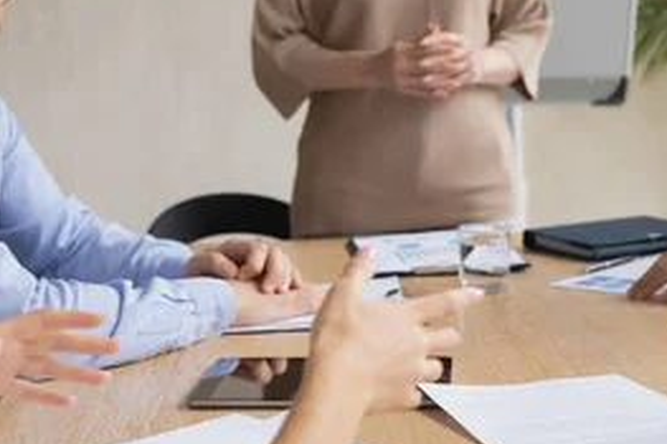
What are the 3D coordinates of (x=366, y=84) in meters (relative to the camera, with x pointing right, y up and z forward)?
(0.07, 0.28, 2.61)

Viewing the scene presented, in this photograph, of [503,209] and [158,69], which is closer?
[503,209]

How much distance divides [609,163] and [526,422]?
10.7 feet

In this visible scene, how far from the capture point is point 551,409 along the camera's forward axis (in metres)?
1.36

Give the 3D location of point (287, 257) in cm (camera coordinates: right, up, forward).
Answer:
(-8, -6, 217)

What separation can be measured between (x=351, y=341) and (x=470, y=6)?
2.01m

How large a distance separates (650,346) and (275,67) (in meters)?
1.32

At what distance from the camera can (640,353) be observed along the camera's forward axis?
5.25ft

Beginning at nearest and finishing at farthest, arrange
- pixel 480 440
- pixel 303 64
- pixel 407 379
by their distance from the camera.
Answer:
1. pixel 407 379
2. pixel 480 440
3. pixel 303 64

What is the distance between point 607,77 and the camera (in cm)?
377

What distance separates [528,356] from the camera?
160 centimetres

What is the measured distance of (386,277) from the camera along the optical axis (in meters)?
2.12

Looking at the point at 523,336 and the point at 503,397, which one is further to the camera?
the point at 523,336

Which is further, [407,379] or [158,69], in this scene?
[158,69]

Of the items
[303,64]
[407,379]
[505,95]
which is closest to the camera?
[407,379]

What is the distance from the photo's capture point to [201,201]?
9.77ft

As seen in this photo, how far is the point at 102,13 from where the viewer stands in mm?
4349

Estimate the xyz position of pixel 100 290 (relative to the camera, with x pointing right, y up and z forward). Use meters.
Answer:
(-0.31, -0.09, 1.70)

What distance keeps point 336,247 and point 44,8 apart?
2.26 meters

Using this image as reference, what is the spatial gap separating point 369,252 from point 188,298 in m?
0.74

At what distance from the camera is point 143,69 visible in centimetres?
438

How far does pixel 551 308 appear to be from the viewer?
189cm

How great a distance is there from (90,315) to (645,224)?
4.90 feet
